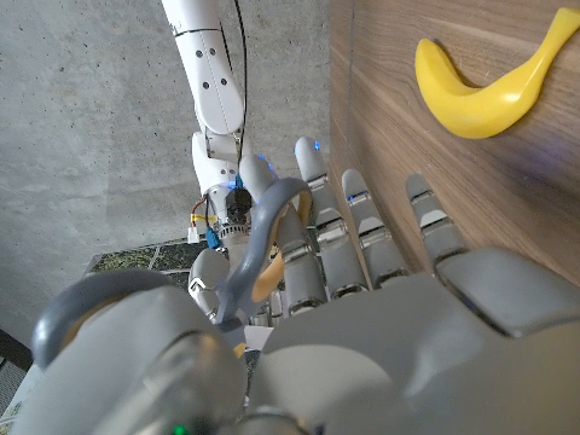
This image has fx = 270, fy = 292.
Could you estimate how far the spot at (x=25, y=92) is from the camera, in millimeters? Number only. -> 795
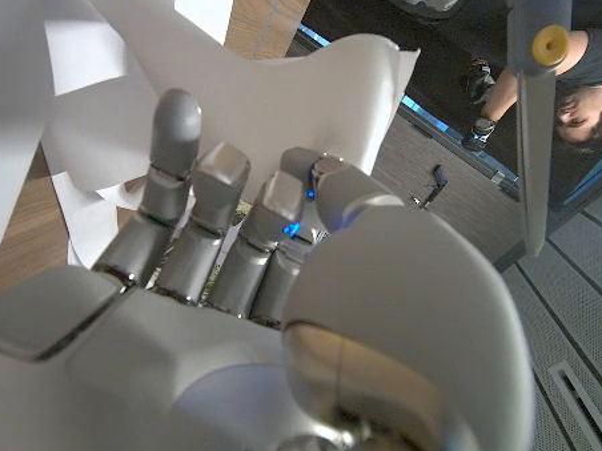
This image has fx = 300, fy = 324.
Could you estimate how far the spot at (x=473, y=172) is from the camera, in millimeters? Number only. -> 2113
